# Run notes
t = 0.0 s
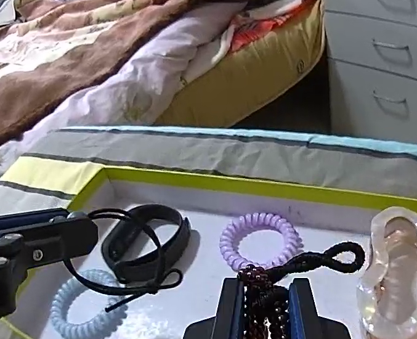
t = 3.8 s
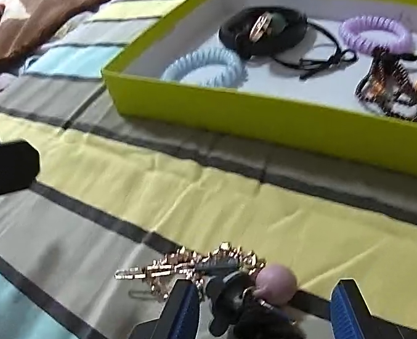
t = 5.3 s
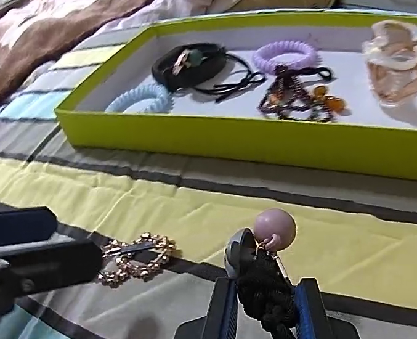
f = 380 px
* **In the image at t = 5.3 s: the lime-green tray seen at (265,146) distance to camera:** 201 mm.
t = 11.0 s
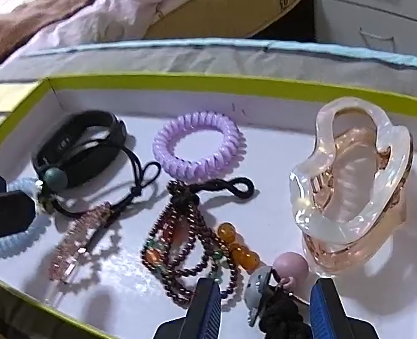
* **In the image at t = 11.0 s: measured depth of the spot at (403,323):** 129 mm.
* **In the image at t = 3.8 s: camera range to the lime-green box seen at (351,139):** 158 mm.
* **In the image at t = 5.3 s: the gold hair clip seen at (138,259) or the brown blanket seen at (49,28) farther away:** The brown blanket.
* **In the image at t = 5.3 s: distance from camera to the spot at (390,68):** 192 mm.
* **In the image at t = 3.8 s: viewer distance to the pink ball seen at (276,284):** 127 mm.
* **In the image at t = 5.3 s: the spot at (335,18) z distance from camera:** 277 mm.
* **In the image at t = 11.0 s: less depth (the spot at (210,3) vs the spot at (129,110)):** The spot at (129,110).
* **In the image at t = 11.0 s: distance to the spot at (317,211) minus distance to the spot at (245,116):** -93 mm.
